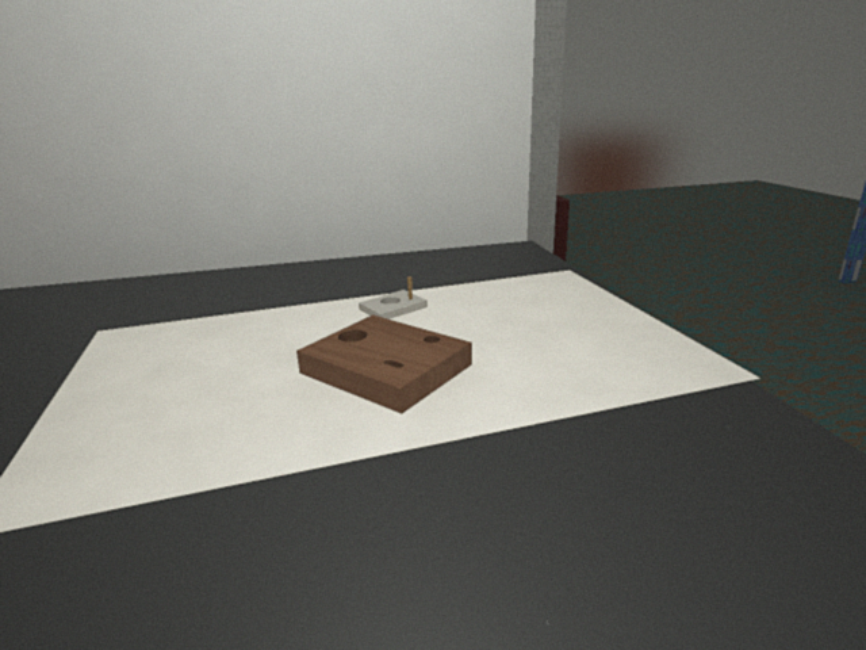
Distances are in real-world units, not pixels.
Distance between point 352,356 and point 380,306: 0.18 m
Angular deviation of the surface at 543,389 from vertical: 90 degrees
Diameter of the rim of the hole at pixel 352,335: 0.03 m
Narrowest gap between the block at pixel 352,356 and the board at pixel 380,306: 0.04 m
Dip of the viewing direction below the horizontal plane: 23 degrees
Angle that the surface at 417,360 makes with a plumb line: 90 degrees
